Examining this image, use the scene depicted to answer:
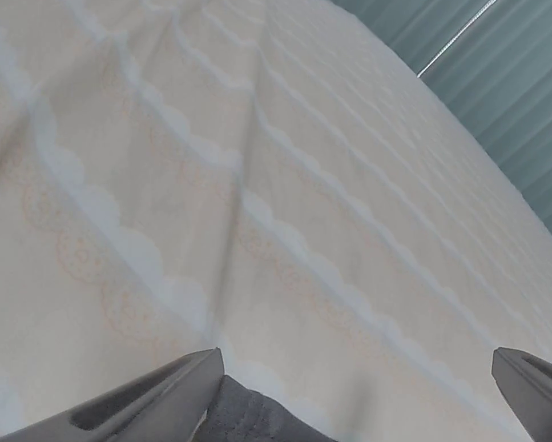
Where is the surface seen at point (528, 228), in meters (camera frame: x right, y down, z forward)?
(0.661, 0.026, 0.600)

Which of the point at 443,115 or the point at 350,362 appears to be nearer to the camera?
the point at 350,362

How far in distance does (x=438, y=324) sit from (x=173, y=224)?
0.20 m

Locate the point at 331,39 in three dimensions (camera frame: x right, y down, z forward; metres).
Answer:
(0.093, -0.356, 0.518)

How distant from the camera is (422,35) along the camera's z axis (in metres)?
1.10

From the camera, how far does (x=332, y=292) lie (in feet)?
0.57

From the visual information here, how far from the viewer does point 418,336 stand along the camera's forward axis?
0.18 meters

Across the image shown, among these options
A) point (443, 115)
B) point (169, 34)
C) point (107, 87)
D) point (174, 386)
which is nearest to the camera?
point (174, 386)

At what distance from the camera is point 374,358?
159 mm

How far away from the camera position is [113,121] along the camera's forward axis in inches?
6.38

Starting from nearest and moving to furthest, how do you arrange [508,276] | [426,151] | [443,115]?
[508,276]
[426,151]
[443,115]

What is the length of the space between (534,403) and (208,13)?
40.6 cm

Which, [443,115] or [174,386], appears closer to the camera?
[174,386]

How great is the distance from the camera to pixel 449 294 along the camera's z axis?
23.4 centimetres

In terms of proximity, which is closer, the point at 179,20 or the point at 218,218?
the point at 218,218

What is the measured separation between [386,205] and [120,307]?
22.7 centimetres

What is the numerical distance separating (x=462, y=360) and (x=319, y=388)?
14.1cm

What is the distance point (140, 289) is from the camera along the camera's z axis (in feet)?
0.40

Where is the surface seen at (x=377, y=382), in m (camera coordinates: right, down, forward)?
(0.053, 0.093, 0.150)

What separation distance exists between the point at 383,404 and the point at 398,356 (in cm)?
3.5

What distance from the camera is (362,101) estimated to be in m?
0.40

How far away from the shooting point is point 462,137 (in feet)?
2.39

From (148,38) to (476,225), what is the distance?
45.6 cm
